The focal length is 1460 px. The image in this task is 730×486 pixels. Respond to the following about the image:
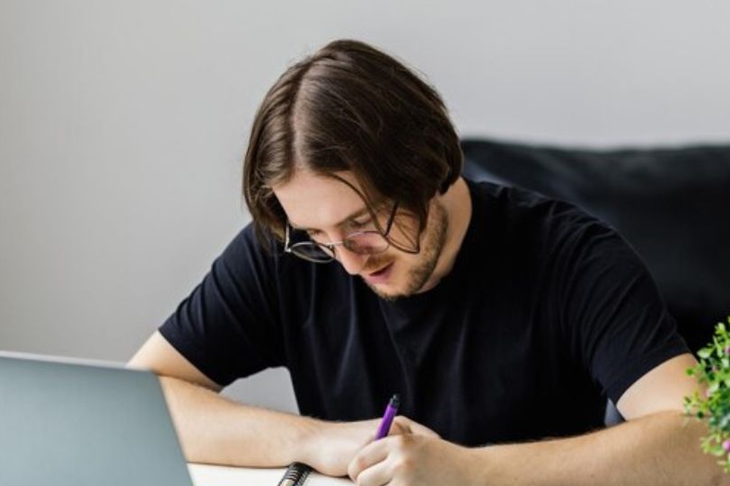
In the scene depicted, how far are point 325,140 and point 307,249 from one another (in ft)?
0.74

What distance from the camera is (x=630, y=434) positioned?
1.62 m

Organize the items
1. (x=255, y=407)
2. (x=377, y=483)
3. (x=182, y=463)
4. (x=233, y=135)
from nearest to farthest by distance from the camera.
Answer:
1. (x=182, y=463)
2. (x=377, y=483)
3. (x=255, y=407)
4. (x=233, y=135)

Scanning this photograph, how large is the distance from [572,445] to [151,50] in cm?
150

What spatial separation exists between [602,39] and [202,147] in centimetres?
78

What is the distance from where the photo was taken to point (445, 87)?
2725mm

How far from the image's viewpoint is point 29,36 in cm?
285

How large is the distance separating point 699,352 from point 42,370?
594 millimetres

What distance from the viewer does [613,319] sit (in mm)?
1838

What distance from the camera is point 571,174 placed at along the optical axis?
94.6 inches

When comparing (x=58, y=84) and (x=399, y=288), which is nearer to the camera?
(x=399, y=288)

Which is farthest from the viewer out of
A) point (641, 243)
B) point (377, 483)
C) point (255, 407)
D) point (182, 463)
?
point (641, 243)

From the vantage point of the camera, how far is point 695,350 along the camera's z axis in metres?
2.34

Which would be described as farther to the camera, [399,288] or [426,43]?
[426,43]

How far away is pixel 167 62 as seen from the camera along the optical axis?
2.81 m

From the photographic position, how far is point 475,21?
8.83 ft

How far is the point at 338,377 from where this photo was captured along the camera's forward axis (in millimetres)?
2030

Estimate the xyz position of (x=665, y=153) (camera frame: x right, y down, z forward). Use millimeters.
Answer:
(498, -148, 2422)

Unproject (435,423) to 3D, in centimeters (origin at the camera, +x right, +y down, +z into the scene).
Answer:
(10, 24, 197)

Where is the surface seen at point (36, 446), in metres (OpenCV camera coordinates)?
(-0.29, 0.18, 1.30)

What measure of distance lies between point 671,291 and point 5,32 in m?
1.39

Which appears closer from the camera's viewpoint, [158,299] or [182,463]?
[182,463]

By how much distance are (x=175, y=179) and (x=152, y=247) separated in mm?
143
